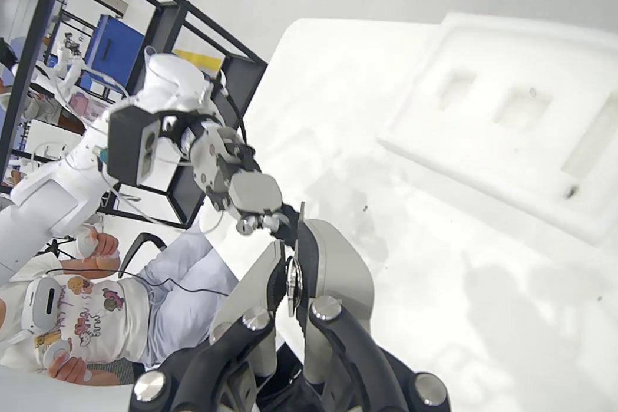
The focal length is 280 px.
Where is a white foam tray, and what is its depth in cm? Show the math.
Position in the image: (548, 118)
Edges: (498, 198), (577, 27)
Apparent size = sqrt((577 - 498)^2 + (198 - 27)^2) = 188 px
Physical size: about 21.2 cm
Depth = focal length * physical size / apparent size = 280 * 21.2 / 188 = 31.6 cm
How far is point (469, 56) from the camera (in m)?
0.367
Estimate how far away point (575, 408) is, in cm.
26.8
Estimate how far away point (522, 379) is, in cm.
30.4
